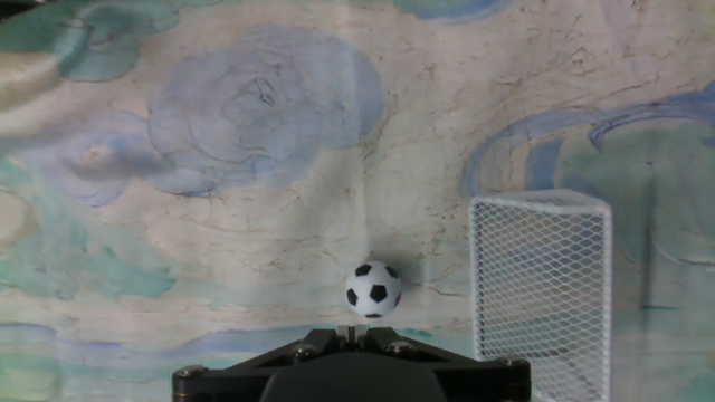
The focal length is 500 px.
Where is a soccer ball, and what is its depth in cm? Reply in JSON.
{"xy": [373, 286], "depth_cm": 29.6}
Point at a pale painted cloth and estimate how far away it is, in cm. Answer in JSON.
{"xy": [254, 143], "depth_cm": 32.0}
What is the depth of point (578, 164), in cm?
31.6
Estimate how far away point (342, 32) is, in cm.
31.2
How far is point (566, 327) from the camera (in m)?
0.33
